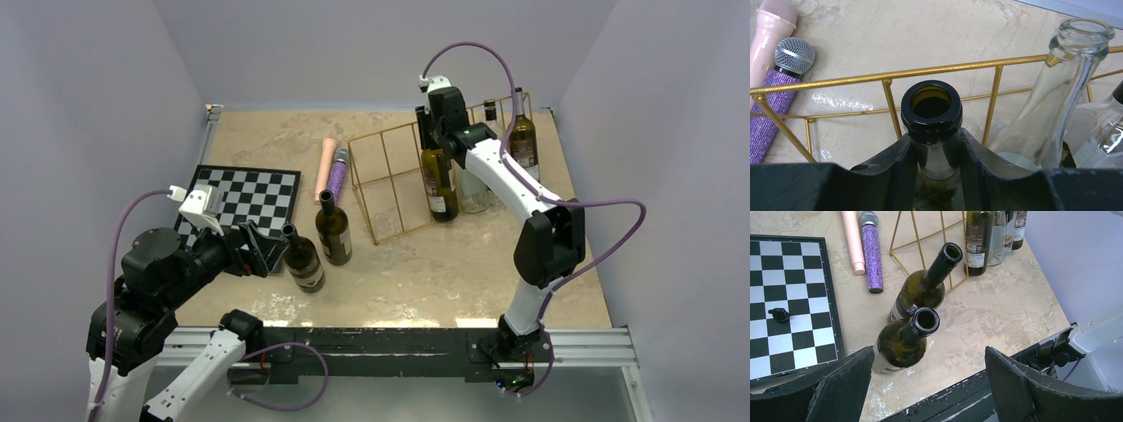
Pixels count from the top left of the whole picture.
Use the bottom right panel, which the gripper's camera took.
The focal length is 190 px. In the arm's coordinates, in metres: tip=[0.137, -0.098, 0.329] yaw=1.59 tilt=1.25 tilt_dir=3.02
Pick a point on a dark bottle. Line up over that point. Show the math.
Dark bottle: at (901, 343)
Spot straight below the gripper: (894, 369)
Error right in the picture ≈ 0.000 m
Error up in the picture ≈ 0.029 m
Picture right, in the arm's axes = (cos(yaw), sin(yaw)) = (cos(1.59), sin(1.59)) = (-0.019, 1.000)
Picture up, in the arm's axes = (-sin(yaw), cos(yaw)) = (-1.000, -0.019)
Move = error right * picture right + error up * picture up = 0.000 * (-0.019, 1.000) + 0.029 * (-1.000, -0.019) = (-0.029, -0.001) m
Goal = tip + move = (0.137, -0.098) + (-0.029, -0.001) = (0.108, -0.099) m
Length of the move = sqrt((-0.029)^2 + (-0.001)^2) = 0.029 m
Already lined up (within 0.02 m)? 0.029 >= 0.02, so no
